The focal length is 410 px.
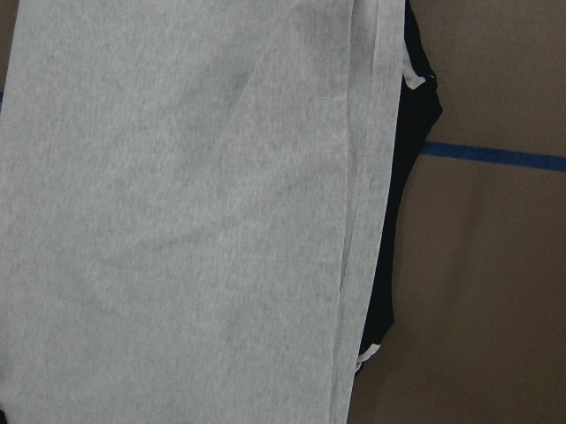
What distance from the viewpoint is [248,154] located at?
1.065 ft

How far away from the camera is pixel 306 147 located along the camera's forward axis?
0.31 meters

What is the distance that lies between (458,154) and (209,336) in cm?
23.5

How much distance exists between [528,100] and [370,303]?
0.18 m

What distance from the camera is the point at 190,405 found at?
32.8cm

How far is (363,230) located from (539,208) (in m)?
0.12

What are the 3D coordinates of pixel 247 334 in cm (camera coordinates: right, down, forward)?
(-2.9, 9.6, 31.8)

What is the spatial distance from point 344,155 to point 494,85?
116 millimetres

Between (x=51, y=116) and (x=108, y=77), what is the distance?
63 millimetres

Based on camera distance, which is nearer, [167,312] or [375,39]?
[375,39]

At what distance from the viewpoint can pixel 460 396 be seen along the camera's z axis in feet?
0.96

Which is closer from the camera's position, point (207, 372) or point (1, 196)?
point (207, 372)

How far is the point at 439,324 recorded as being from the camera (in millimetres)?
296

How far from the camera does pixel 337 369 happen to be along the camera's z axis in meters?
0.30

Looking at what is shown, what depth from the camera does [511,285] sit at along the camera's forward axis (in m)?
0.29

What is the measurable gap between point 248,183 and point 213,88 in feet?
0.27

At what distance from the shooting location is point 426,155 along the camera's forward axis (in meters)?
0.30

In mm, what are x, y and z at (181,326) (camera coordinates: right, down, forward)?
(-83, 94, 331)

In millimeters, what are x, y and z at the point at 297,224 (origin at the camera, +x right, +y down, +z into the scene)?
(10, 11, 316)

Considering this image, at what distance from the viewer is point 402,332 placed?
0.30 meters

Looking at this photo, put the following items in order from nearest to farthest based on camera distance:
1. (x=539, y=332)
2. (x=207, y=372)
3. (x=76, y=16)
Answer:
1. (x=539, y=332)
2. (x=207, y=372)
3. (x=76, y=16)

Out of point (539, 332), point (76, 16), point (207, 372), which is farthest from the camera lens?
point (76, 16)
